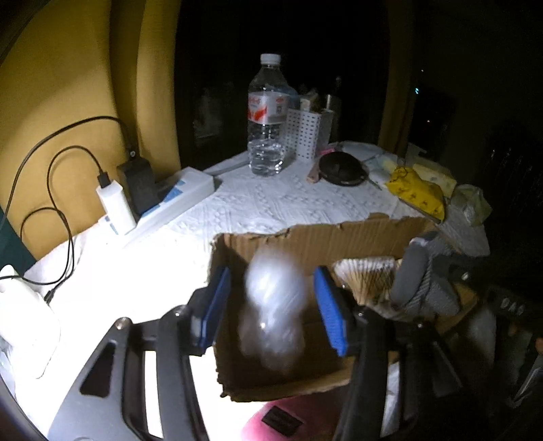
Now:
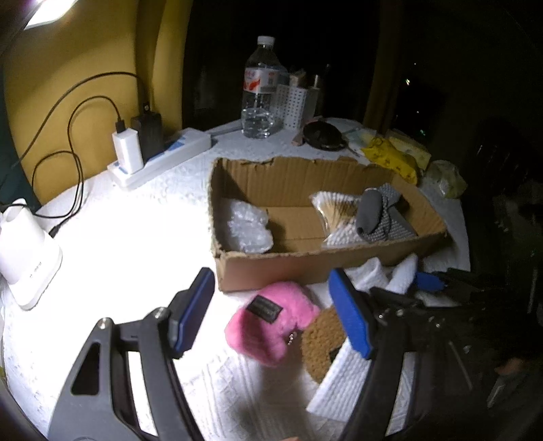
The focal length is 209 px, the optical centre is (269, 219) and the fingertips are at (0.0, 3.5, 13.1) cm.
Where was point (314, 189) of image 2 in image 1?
[339, 255]
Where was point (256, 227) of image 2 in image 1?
[273, 326]
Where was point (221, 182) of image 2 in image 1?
[225, 260]
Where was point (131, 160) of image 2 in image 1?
[121, 219]
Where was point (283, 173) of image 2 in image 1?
[302, 243]
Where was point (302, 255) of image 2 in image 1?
[329, 389]
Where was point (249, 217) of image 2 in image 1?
[263, 315]
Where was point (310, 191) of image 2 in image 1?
[334, 258]
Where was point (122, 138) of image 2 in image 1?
[105, 196]
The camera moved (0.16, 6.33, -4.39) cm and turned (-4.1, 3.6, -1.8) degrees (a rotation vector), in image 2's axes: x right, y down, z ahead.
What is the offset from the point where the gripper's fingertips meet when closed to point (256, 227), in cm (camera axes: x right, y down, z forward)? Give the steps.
Same point in image 1: (273, 326)
Lens distortion: too large to triangulate
Depth by eye ~ 18.3 cm
Right of the camera = (x - centre x) * depth / focal length = (256 - 269) * 18.3 / 209 = -1.1 cm
Down from the camera = (y - centre y) * depth / focal length = (227 - 219) * 18.3 / 209 = 0.7 cm
Offset = (right, down, depth) - fingertips = (-1.1, 0.7, 18.3) - (0.0, 3.5, 13.1) = (-1.1, -2.8, 5.2) cm
Between the fingers? no
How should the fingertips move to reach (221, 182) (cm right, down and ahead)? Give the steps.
Same point in image 1: (225, 260)
Lens distortion: small
With the camera's turn undone = (225, 260) rotated by (4.1, -3.6, 1.8) degrees = (211, 244)
Disparity in y = 244 - 182 = 62 px
Pixels from centre = 244 - 219 = 25 px
Depth = (focal length * move down - pixels from centre * move ahead) / disparity = (209 * 6.33 - 25 * (-4.39)) / 62 = (1322.97 - (-109.75)) / 62 = 1432.72 / 62 = 23.1 cm
Right of the camera = (x - centre x) * depth / focal length = (221 - 269) * 23.1 / 209 = -5.3 cm
Down from the camera = (y - centre y) * depth / focal length = (182 - 219) * 23.1 / 209 = -4.1 cm
Offset = (right, down, depth) - fingertips = (-5.3, -4.1, 23.1) - (0.0, 3.5, 13.1) = (-5.3, -7.6, 10.0) cm
Between the fingers? no
